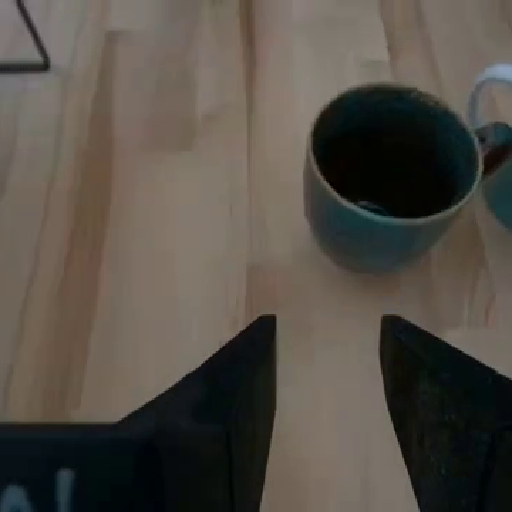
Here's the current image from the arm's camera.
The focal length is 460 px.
Would the claim 'the dark mug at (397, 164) sits to the left of the handle from the camera's view' be a mistake?
a. yes
b. no
Answer: b
Which direction, right or left, do you sweep the dark mug to get it farther from the gripper, as the camera sees it?
a. right
b. left
Answer: a
If the photo were mistakenly rotated 180 degrees and then flipped left-to-right, which side of centre would the handle be on, right or left?
a. left
b. right
Answer: b
